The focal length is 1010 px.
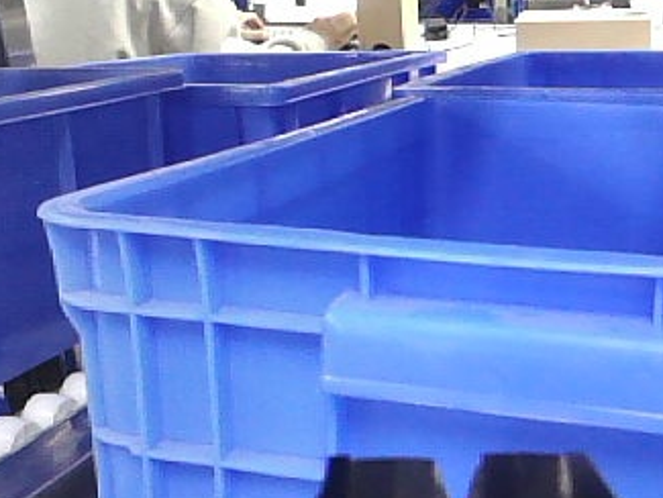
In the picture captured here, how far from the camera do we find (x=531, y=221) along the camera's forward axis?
0.68 metres

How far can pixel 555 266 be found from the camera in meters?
0.26

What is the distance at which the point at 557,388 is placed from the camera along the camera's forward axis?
0.26m

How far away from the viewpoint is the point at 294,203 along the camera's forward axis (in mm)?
483

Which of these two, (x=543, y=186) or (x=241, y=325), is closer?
(x=241, y=325)

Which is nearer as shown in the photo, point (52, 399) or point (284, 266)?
point (284, 266)

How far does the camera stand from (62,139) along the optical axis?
66.5 centimetres

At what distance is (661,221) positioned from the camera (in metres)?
0.64

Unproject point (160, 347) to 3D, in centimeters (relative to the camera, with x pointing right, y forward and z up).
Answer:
(-5.3, 32.2, -3.1)

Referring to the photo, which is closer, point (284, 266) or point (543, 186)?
point (284, 266)

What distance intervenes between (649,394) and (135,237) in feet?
0.52

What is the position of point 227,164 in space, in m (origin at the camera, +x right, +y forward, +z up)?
(-0.042, 0.423, 0.035)

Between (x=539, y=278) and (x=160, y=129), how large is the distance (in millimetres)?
544

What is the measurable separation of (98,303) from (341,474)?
0.22 meters

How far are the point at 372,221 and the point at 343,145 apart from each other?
0.203 ft

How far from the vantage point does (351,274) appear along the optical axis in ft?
0.94

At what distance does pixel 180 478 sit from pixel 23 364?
34.1cm

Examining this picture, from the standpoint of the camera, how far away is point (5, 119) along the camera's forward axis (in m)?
0.60

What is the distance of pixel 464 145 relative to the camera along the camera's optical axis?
0.68 metres

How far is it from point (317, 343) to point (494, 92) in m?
0.41

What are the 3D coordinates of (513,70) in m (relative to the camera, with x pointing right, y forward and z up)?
(0.173, 0.950, 0.171)
